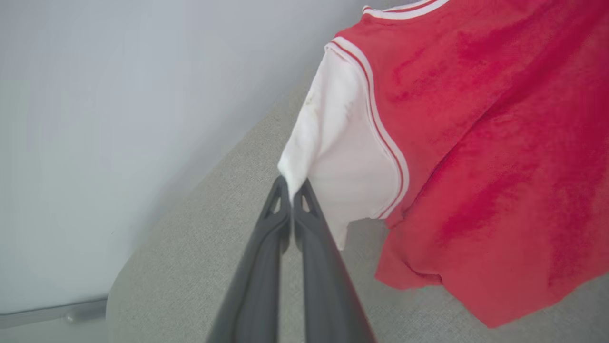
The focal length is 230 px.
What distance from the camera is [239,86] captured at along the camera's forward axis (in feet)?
1.629

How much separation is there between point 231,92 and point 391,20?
0.361 m

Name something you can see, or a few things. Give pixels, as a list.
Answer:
- sleeve [333, 157]

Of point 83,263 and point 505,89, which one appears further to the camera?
point 83,263

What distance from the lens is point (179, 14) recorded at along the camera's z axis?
1.166ft

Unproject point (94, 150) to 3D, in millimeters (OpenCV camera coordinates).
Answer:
(-389, -25, 414)

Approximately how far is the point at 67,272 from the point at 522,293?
2.811ft

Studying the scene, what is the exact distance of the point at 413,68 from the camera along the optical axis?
23.0cm

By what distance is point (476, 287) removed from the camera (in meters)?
0.198

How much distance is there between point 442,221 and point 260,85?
1.466ft

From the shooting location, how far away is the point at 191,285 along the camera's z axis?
315 millimetres

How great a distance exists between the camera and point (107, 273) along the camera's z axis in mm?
567

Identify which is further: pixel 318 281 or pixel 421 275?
pixel 421 275

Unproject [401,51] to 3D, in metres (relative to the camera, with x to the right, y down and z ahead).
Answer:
(0.094, -0.110, 0.225)

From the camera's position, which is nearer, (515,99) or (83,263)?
(515,99)

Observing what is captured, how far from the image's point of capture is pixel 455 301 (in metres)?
0.219

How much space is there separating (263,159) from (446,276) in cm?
26.9

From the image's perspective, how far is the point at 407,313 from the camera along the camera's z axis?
0.226 metres
